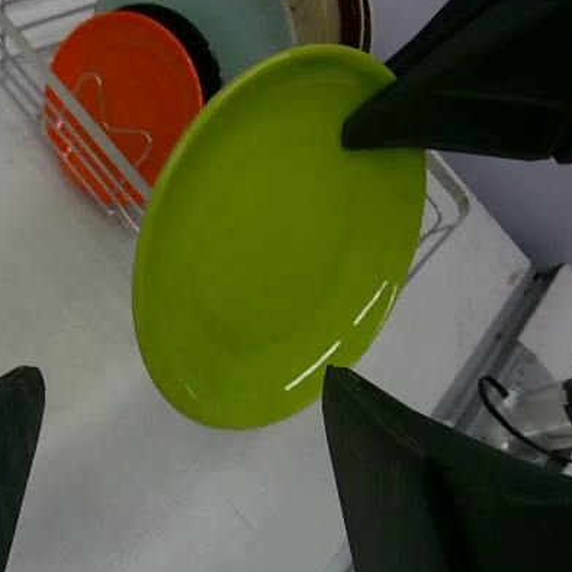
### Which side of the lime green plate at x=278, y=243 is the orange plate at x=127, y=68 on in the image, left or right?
left

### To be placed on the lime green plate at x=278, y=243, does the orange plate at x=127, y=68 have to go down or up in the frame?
down

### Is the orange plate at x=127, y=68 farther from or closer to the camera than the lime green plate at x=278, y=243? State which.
farther

